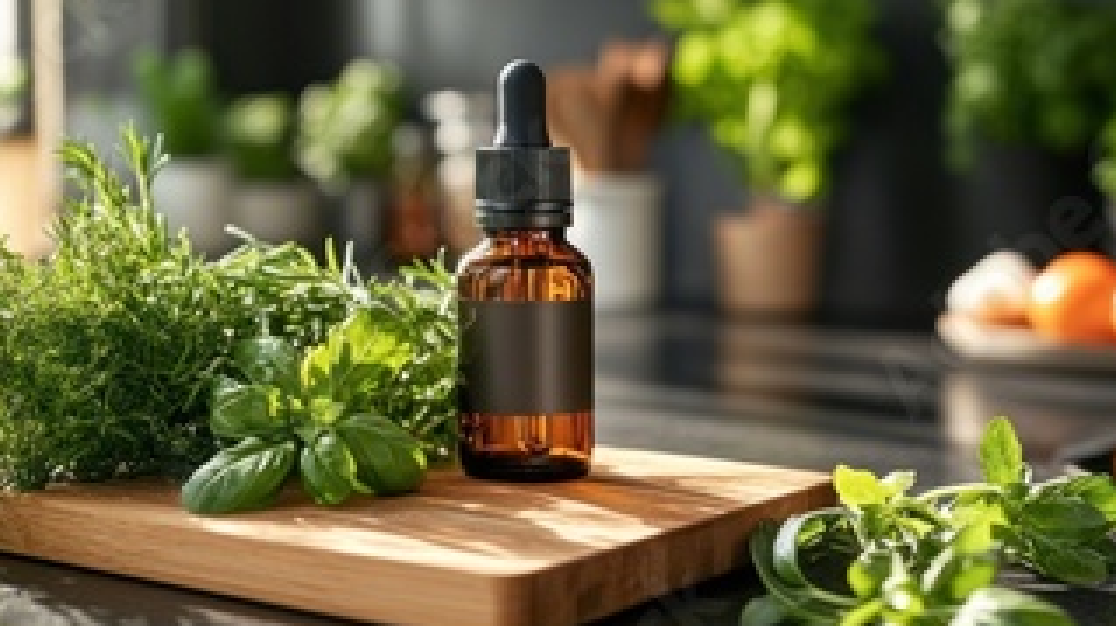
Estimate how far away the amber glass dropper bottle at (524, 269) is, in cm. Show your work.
Edge pixels: (527, 61), (524, 481)
Real span ≈ 18.9 cm
Apparent span = √((527 − 524)² + (481 − 61)²) = 420 px
Focal length ≈ 2130 px
Distance from the camera = focal length × real span ÷ apparent span = 2130 × 18.9 ÷ 420 = 95.8 cm
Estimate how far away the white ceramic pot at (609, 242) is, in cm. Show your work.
Edge pixels: (615, 172), (615, 312)
Real span ≈ 16.4 cm
Apparent span = 312 − 172 = 140 px
Distance from the camera = focal length × real span ÷ apparent span = 2130 × 16.4 ÷ 140 = 249.5 cm
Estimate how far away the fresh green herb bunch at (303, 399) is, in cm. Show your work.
Edge pixels: (189, 475), (425, 475)
Real span ≈ 10.1 cm
Apparent span = 425 − 189 = 236 px
Distance from the camera = focal length × real span ÷ apparent span = 2130 × 10.1 ÷ 236 = 91.2 cm
